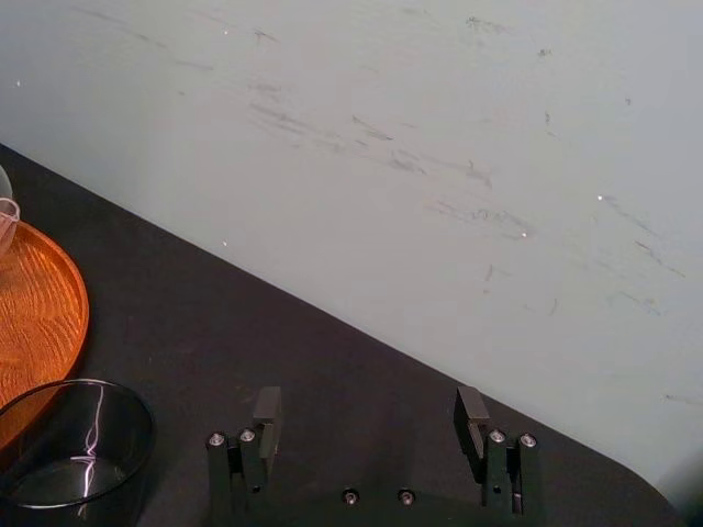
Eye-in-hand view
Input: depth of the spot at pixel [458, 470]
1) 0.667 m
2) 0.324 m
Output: 2)
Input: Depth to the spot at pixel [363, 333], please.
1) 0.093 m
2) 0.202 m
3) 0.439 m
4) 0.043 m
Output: 3)
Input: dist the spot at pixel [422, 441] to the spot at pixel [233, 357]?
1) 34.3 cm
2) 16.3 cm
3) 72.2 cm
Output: 2)
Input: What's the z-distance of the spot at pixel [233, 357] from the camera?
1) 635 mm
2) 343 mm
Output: 2)
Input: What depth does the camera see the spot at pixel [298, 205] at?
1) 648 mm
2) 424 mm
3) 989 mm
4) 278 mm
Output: 2)
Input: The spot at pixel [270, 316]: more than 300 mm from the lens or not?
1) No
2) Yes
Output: 2)
